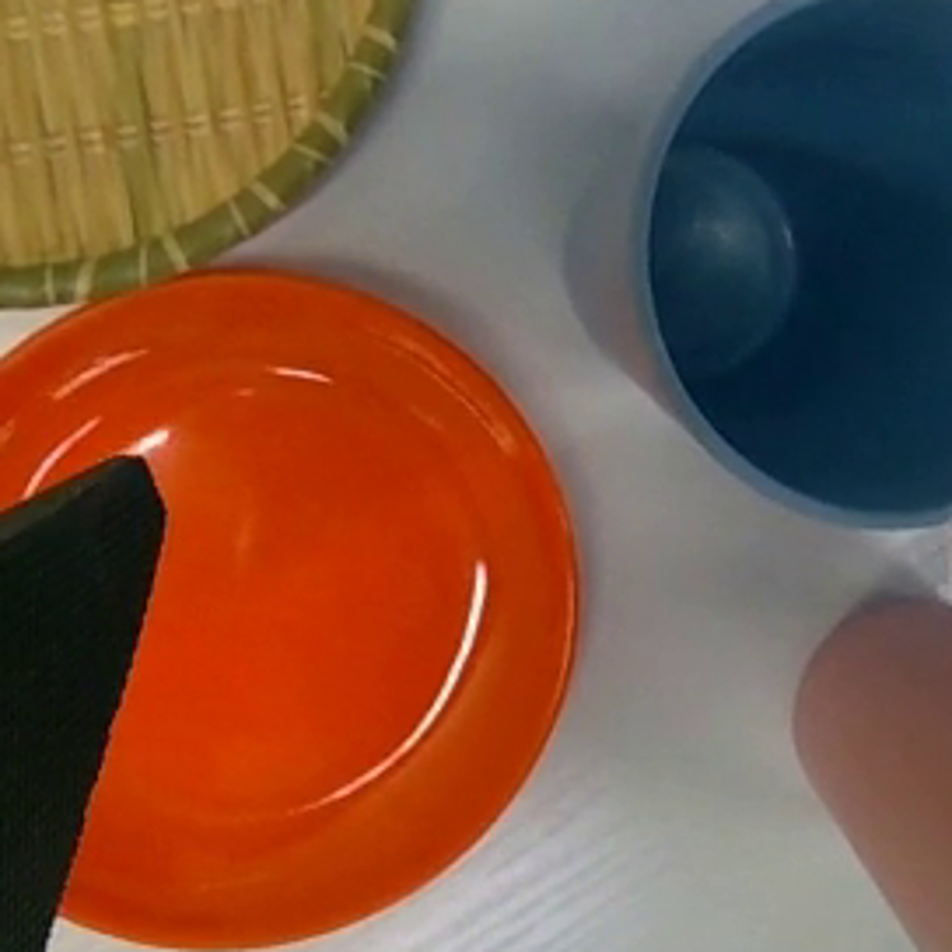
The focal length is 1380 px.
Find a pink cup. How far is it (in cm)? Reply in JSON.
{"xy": [925, 827], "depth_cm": 25.5}
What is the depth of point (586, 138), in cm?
33.1
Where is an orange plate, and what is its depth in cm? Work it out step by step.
Position in the image: (281, 600)
Edge pixels: (111, 302), (409, 892)
Size in the image = √((409 - 111)² + (892 - 302)²) = 661 px
Physical size ≈ 14.8 cm
Distance = focal length · physical size / size in the image = 1380 · 14.8 / 661 = 30.9 cm
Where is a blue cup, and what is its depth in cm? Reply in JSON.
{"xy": [890, 250], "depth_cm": 29.6}
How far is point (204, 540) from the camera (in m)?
0.31
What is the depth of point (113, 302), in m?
0.29
